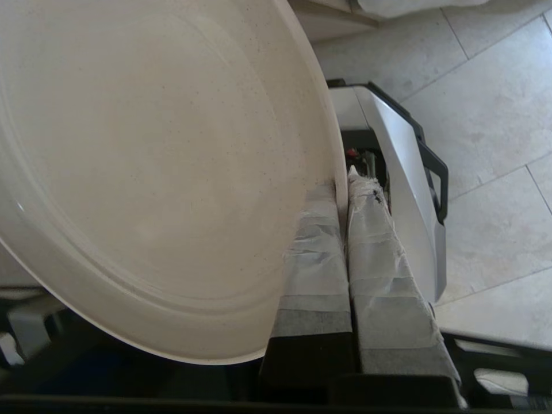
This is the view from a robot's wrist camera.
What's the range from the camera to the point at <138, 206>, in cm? That's 20.5 centimetres.
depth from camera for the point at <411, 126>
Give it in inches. I'd estimate 33.1 inches.
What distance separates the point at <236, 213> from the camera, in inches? The camera is 7.2 inches from the point at <236, 213>.
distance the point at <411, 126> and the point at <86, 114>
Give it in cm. Estimated: 78.2 centimetres.
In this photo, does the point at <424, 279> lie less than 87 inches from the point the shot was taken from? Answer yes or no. Yes
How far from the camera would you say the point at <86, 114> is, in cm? I'd say 19.2 centimetres.
